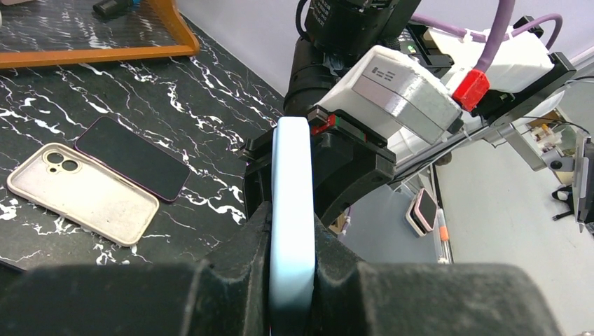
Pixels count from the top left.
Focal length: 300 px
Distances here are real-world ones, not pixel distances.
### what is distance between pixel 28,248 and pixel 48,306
The real-world distance between pixel 28,248 and pixel 48,306 is approximately 38.2 centimeters.

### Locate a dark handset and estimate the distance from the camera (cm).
134,167, 42.3 centimeters

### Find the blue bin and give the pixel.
This photo doesn't show any blue bin.

